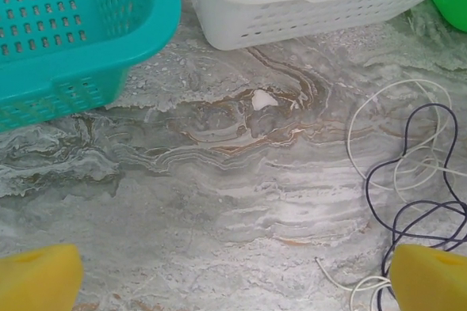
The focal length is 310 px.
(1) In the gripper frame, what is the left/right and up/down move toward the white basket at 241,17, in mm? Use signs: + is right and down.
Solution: 4, -60
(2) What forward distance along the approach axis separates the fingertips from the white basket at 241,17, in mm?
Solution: 142
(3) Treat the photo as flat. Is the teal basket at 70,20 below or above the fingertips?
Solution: above
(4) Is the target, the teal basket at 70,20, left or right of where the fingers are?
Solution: left
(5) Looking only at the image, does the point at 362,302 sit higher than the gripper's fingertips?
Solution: no
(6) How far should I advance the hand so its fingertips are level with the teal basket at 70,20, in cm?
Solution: 18.8
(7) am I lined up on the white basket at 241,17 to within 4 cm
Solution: no
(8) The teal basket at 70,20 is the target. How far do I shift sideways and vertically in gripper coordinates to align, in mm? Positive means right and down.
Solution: -128, -56
